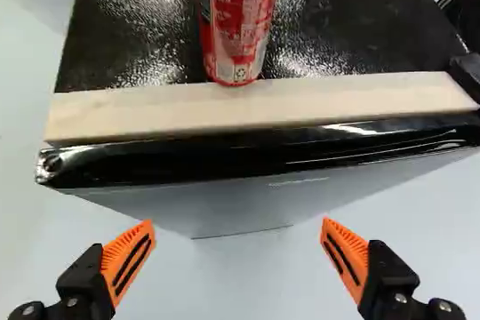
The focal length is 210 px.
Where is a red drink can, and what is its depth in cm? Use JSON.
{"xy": [237, 22], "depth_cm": 15.1}
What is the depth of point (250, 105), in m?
0.199
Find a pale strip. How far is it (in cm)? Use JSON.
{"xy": [318, 100], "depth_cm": 20.7}
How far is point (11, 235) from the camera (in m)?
0.863
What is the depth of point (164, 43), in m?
0.217
